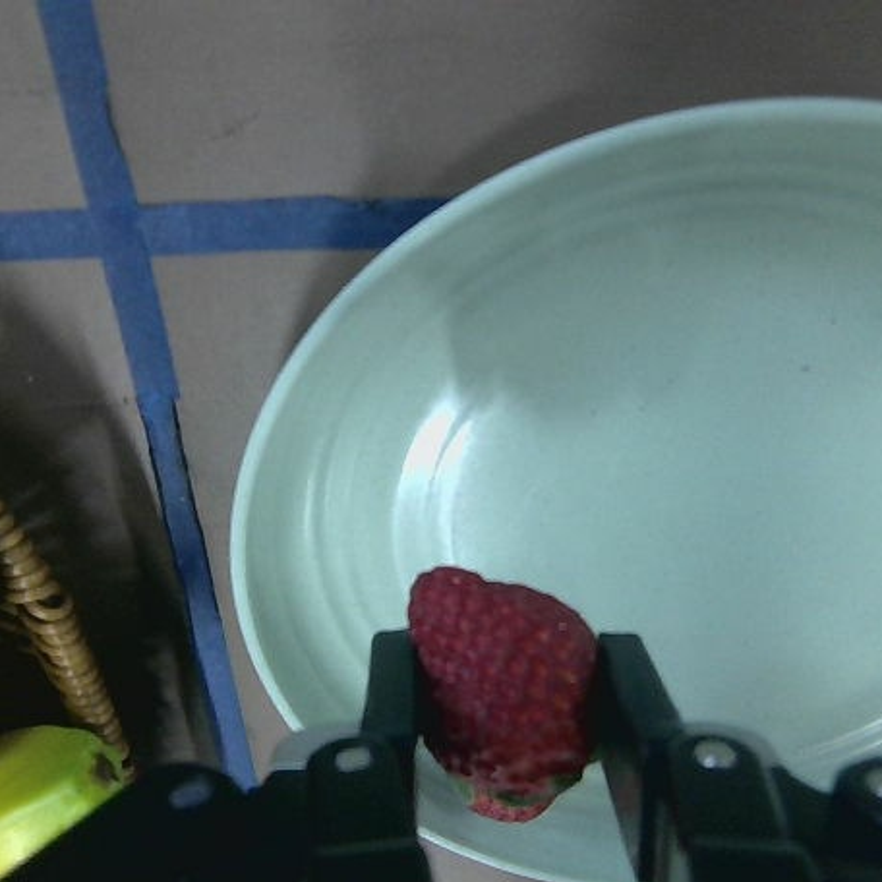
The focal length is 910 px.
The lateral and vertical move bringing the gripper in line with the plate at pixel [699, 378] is 3.7 cm right and 5.0 cm up.
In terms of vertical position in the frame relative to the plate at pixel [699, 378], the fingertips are further down.
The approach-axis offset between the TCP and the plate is 2.9 cm.
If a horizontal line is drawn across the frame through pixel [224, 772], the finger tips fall above it.
